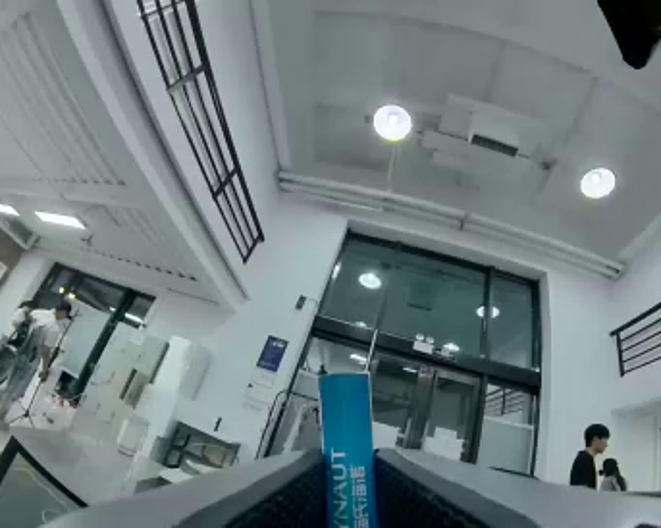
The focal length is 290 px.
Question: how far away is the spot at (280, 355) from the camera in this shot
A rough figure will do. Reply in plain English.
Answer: Seen from the camera, the spot at (280, 355) lies at a depth of 3.5 meters.

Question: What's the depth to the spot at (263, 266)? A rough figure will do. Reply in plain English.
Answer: The image puts the spot at (263, 266) at a depth of 4.3 meters.

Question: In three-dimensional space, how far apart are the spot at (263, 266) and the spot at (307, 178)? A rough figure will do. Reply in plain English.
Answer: The estimated distance from the spot at (307, 178) to the spot at (263, 266) is 1.6 meters.

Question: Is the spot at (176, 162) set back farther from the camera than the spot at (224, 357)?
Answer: no

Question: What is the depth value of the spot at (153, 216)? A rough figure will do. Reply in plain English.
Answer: The z-distance from the camera to the spot at (153, 216) is 2.4 meters.

